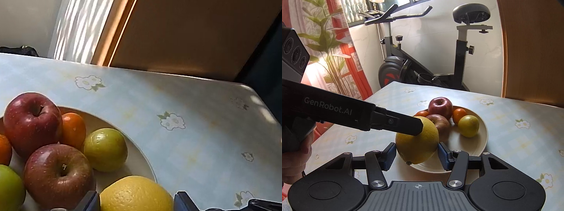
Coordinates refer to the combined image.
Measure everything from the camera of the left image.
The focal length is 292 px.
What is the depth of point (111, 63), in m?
0.516
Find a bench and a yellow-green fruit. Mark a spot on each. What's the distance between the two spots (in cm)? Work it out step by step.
Bench: pixel (199, 115), depth ≈ 47.4 cm
Yellow-green fruit: pixel (106, 149), depth ≈ 29.3 cm
Difference across the image ≈ 14.2 cm
Depth difference = 47.4 - 29.3 = 18.1 cm
Straight-line distance = √(difference across the image² + depth difference²) = √(14.2² + 18.1²) = 23.0 cm
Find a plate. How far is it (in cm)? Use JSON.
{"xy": [141, 156], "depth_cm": 32.6}
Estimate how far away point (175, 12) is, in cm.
46.8
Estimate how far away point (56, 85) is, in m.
0.396
